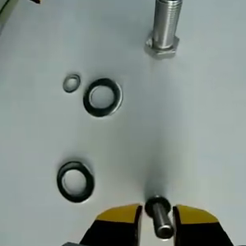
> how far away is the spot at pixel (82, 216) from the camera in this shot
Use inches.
5.2in
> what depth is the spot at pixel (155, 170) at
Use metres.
0.133m
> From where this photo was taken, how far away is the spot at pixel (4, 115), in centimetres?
16.6cm
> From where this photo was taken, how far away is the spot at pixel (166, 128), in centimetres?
14.0cm
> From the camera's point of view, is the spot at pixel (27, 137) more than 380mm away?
no
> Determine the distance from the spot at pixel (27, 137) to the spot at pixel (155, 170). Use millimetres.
125mm
